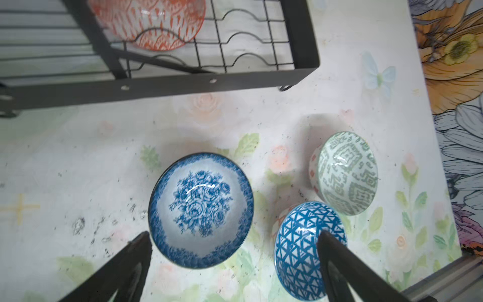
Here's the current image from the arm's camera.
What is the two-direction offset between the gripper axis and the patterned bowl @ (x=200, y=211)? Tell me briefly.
Move the gripper 4.6 centimetres left and 9.3 centimetres down.
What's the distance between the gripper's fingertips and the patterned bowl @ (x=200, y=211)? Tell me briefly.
Around 15.2 centimetres, I'd say.
